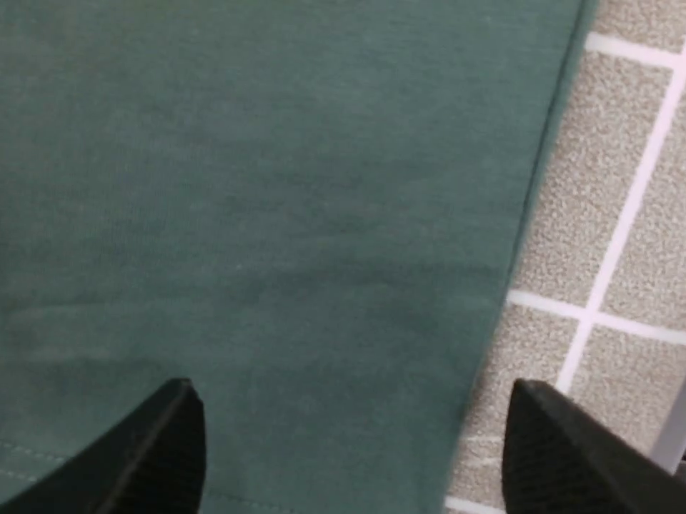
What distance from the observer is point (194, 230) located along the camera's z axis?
0.121m

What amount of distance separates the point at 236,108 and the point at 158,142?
0.61 inches

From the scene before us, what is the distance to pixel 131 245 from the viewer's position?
4.78 inches

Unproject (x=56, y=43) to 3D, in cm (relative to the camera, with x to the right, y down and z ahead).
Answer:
(-4.9, -3.7, 11.2)

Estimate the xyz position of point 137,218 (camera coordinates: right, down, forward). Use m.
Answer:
(-0.038, -0.007, 0.120)

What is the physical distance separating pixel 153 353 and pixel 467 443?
0.066 meters

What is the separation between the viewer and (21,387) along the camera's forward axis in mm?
129

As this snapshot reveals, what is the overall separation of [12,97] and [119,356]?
5.1cm

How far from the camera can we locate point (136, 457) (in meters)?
0.087

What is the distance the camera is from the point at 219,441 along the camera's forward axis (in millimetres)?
132

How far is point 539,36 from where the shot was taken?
111mm

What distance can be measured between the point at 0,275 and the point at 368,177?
72 millimetres

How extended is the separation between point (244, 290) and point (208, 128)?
0.031m

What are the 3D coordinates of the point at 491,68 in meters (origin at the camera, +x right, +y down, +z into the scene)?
(0.026, -0.033, 0.113)

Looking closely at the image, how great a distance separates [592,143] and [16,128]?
103 millimetres

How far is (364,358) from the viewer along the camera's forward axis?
0.127 metres

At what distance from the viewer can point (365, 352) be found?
5.00 inches

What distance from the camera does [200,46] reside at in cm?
11.2
